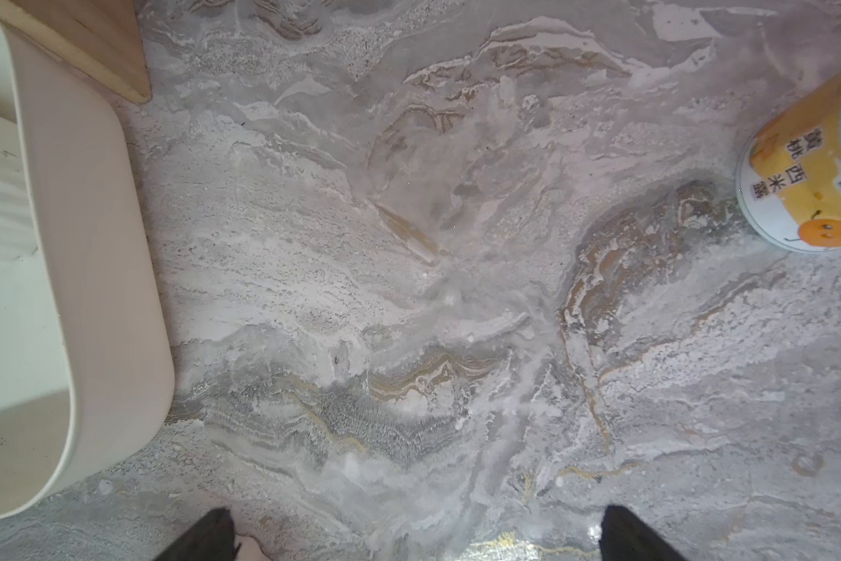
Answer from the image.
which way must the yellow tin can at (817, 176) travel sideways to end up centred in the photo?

Left.

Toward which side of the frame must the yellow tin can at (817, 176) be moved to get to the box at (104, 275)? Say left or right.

Left.

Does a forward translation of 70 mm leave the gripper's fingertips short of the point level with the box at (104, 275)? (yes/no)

Yes.

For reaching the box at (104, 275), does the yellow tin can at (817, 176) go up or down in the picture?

Down.

